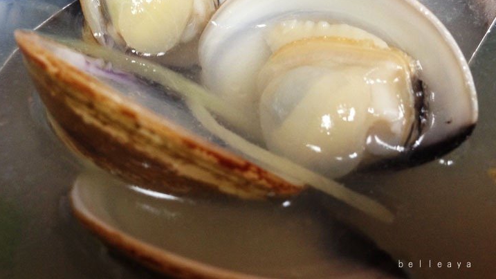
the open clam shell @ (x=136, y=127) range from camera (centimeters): 10
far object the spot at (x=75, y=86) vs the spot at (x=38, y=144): spot at (x=38, y=144)
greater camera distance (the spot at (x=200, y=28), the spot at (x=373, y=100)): spot at (x=200, y=28)
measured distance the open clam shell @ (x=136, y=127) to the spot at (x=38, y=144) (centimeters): 3
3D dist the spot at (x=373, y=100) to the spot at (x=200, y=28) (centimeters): 4
